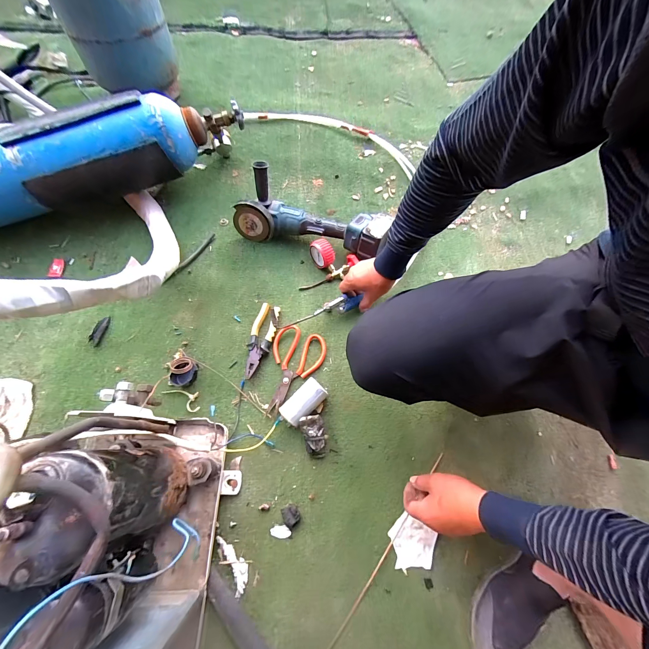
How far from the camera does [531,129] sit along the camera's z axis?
0.253 metres

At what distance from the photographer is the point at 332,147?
860 millimetres

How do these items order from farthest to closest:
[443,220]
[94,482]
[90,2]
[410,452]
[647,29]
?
[90,2] → [410,452] → [443,220] → [94,482] → [647,29]

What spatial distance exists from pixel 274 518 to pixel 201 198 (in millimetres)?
776

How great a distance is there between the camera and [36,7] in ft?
3.967

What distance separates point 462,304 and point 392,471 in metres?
0.388

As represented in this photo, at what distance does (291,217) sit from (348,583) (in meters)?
0.745

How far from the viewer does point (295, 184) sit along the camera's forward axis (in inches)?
33.01

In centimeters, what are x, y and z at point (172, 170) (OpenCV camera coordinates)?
(-36.2, -36.8, 69.6)

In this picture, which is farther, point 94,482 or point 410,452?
point 410,452

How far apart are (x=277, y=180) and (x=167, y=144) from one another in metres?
0.283

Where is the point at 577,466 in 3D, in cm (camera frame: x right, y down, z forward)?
(53.7, 30.1, 61.8)

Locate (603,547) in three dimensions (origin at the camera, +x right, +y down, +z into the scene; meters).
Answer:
(0.273, 0.219, 0.285)

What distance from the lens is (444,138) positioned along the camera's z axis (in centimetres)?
37.8

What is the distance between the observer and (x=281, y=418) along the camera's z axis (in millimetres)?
574

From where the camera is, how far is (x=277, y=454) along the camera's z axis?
0.585m

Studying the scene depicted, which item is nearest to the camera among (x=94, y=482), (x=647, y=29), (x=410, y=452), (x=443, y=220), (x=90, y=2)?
(x=647, y=29)

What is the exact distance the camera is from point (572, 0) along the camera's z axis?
0.647ft

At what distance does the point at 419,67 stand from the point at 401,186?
565 mm

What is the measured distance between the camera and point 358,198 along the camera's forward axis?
82.1 cm

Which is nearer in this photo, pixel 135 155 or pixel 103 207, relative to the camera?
pixel 135 155

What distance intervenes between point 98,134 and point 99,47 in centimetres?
40.8

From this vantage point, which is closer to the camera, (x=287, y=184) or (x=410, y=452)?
(x=410, y=452)
